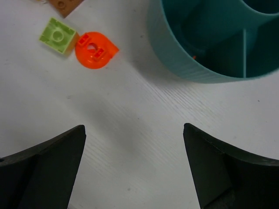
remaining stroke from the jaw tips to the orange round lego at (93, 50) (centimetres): 11
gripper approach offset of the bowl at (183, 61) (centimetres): 5
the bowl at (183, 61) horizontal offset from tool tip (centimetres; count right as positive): 4
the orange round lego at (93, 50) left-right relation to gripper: left
